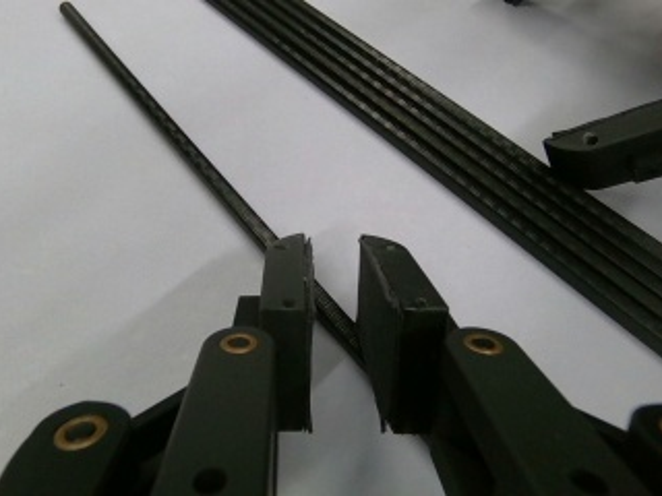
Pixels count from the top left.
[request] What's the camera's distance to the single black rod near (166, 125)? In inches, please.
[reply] ~5.0 inches
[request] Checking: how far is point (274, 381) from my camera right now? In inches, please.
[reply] ~2.4 inches
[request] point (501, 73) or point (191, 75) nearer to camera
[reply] point (191, 75)
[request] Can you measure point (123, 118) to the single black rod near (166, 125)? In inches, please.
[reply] ~0.5 inches
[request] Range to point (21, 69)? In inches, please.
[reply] ~4.9 inches
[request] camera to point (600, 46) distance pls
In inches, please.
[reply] ~7.2 inches
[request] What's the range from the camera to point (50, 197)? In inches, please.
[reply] ~4.4 inches
